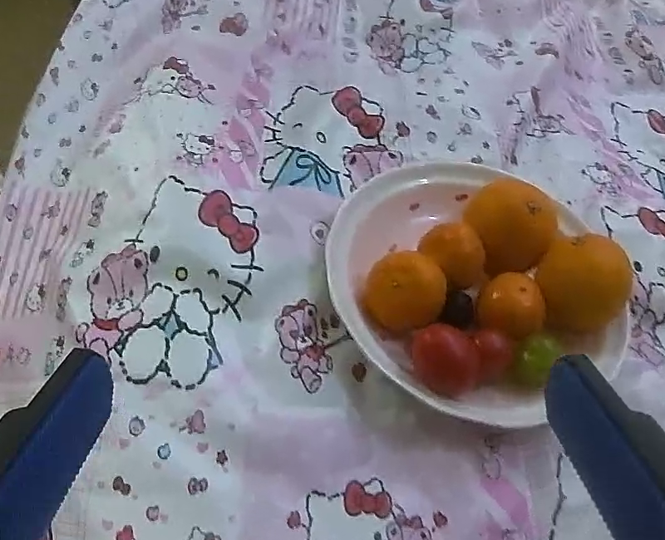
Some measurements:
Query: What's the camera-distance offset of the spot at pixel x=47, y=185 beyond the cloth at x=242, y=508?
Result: 117 mm
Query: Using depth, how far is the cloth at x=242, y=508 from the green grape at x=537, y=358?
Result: 172 mm
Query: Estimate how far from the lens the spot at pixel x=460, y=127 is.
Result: 389 mm
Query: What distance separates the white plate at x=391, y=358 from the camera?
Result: 260 mm
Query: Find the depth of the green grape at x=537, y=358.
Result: 265 mm
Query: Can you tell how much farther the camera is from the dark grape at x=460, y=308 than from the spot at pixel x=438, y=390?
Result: 40 mm
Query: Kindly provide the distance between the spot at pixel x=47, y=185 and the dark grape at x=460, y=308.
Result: 301 mm
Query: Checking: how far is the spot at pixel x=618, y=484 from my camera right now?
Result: 74 mm
